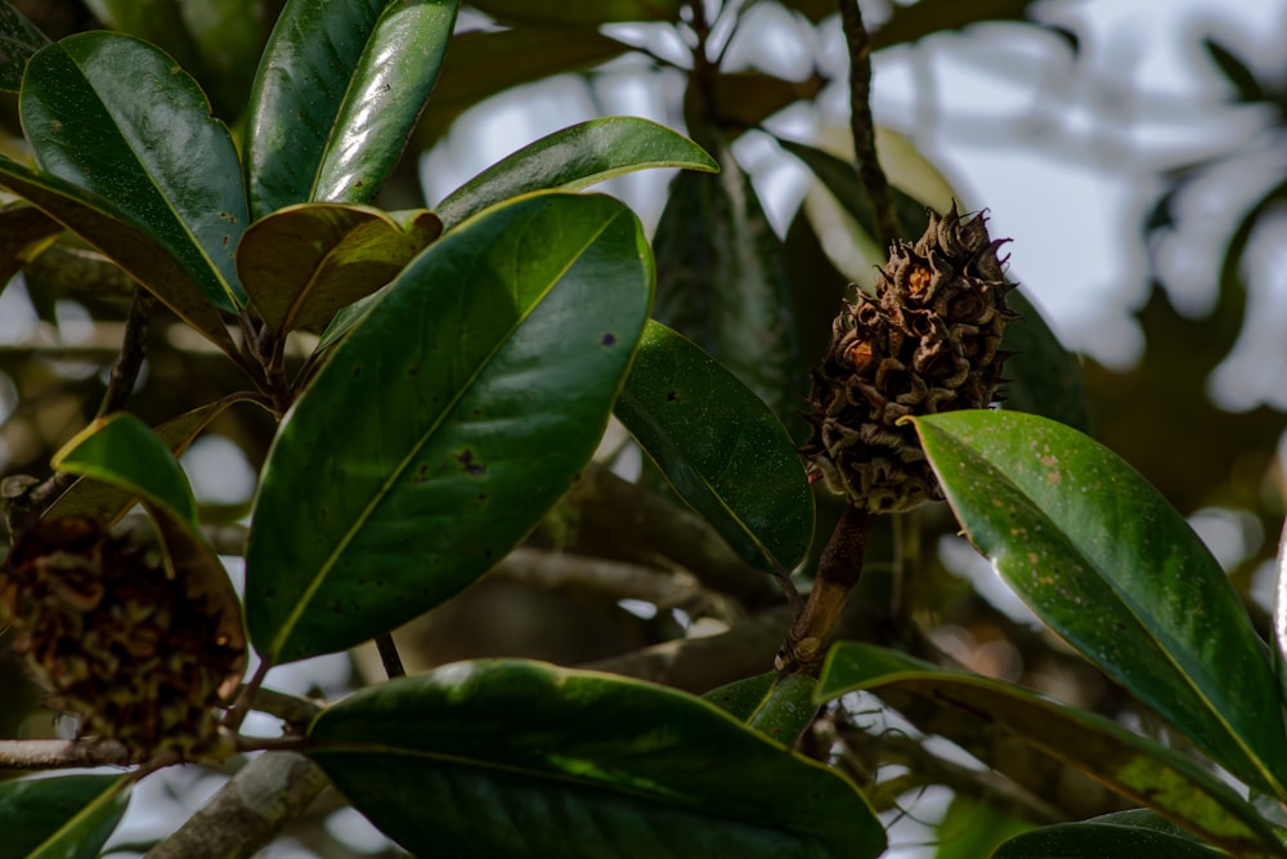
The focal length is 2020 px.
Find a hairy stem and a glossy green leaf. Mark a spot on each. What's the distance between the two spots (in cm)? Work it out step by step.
Hairy stem: pixel (828, 593), depth ≈ 56.0 cm
Glossy green leaf: pixel (447, 421), depth ≈ 49.0 cm
Gap across the image ≈ 11.0 cm
Depth gap = 56.0 - 49.0 = 7.0 cm
Total distance = sqrt(gap across the image^2 + depth gap^2) = sqrt(11.0^2 + 7.0^2) = 13.0 cm
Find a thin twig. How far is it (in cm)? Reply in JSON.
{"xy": [129, 354], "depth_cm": 65.8}
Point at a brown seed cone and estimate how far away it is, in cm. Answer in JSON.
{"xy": [909, 363], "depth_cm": 54.4}
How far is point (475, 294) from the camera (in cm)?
48.7
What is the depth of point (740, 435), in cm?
58.5
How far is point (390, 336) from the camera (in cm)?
48.3
